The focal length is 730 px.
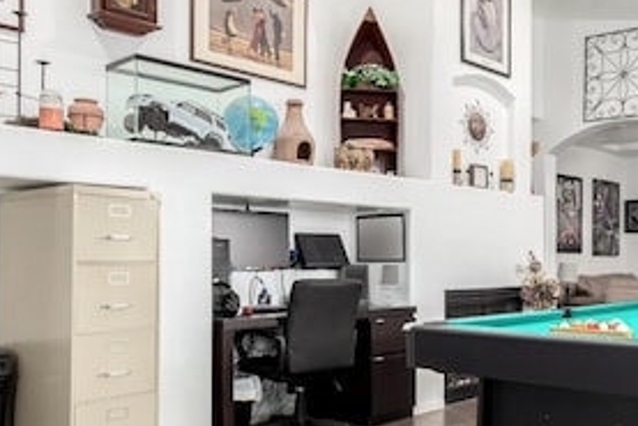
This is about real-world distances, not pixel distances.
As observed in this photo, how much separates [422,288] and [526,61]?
8.19 feet

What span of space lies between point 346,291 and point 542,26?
465 centimetres

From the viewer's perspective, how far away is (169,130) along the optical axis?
430cm

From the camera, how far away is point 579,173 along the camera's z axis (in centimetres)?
953

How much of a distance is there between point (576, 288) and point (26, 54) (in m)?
5.47

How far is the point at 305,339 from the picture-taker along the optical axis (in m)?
4.21

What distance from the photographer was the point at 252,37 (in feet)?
16.7

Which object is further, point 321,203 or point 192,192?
point 321,203

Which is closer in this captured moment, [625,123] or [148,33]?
[148,33]

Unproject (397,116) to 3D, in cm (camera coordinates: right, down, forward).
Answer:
(63, -74, 568)

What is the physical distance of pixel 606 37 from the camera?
7.20 metres

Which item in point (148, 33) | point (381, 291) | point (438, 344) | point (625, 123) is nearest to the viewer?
point (438, 344)

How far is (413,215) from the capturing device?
524 cm

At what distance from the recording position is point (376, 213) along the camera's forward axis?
5.40 metres

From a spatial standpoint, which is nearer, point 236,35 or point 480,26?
point 236,35

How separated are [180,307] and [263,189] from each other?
2.80 feet

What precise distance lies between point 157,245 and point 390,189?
1.85 metres

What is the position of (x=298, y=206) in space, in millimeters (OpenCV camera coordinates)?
(-111, -38, 5131)

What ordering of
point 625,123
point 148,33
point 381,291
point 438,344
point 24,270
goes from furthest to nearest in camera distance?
point 625,123, point 381,291, point 148,33, point 24,270, point 438,344

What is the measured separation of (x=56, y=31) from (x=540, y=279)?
3.79 meters

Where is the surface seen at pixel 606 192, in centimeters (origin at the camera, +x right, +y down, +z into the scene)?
(418, -31, 999)

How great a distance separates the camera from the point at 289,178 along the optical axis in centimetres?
460

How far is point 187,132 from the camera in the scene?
14.4 feet
